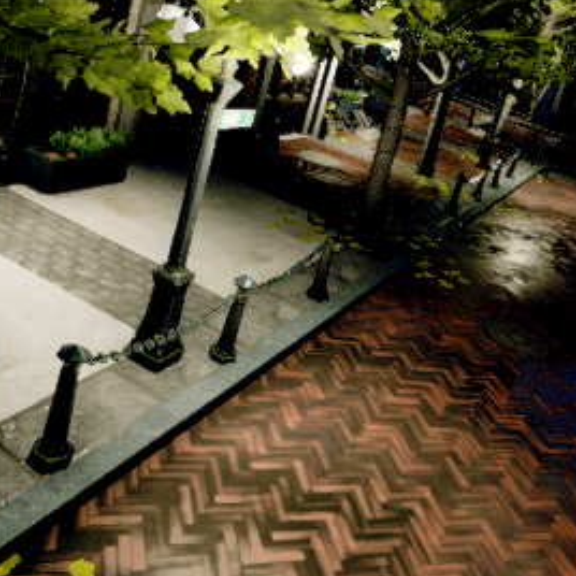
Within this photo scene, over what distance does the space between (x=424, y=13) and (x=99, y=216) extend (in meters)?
4.90

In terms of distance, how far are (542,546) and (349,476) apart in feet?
5.29

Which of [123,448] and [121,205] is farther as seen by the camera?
[121,205]

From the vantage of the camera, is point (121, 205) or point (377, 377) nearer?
point (377, 377)

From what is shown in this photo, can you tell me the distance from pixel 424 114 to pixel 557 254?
45.0 ft

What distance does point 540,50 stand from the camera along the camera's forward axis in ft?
28.3

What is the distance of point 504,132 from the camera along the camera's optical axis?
1108 inches

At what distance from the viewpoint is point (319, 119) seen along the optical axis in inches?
659

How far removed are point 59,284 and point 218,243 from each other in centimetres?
243

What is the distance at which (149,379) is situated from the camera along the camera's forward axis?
20.9ft

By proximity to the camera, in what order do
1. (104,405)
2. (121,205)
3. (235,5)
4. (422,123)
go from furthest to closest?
(422,123), (121,205), (104,405), (235,5)

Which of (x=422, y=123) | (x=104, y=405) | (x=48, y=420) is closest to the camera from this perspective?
(x=48, y=420)

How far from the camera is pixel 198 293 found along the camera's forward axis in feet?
26.1

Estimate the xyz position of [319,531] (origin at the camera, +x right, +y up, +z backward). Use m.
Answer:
(0.26, -1.67, -5.48)

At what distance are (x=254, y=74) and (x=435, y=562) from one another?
10.5 m

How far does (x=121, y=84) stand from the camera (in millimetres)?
3387

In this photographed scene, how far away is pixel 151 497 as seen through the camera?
5.41 meters

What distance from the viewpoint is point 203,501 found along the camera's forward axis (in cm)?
548

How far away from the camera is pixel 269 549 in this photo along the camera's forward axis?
5236 millimetres

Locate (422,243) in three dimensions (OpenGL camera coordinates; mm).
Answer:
(2249, 784, -11368)

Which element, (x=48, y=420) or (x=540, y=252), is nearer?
(x=48, y=420)

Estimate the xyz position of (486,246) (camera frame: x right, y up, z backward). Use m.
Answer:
(3.73, 0.83, -12.68)

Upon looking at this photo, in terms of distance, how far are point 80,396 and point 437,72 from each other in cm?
3611
